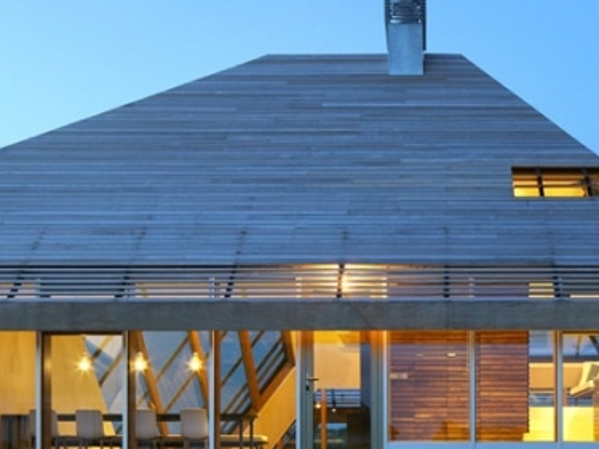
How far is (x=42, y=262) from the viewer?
12.8 metres

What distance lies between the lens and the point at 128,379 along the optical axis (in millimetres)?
12587

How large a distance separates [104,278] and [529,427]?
4665 millimetres

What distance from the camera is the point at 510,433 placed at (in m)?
12.2

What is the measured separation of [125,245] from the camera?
13.0 meters

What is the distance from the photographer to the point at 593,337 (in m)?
12.4

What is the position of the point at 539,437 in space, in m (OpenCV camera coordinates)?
(2.46, 2.18, 12.25)

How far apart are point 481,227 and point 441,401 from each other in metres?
2.02

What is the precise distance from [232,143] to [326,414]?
12.5 feet

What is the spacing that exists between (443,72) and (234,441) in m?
5.96

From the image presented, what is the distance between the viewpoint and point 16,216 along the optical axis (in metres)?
13.5

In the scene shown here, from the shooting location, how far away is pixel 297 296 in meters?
12.4

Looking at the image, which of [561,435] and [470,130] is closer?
[561,435]

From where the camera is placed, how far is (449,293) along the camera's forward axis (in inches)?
485

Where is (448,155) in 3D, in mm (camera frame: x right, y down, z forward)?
(1753, -810, 14227)

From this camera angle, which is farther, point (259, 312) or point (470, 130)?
point (470, 130)

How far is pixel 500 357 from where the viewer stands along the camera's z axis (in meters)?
12.3

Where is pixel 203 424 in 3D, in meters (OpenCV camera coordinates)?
(-1.01, 2.10, 12.61)

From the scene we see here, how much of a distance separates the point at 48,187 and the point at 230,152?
7.08 ft

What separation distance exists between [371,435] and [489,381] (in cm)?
134
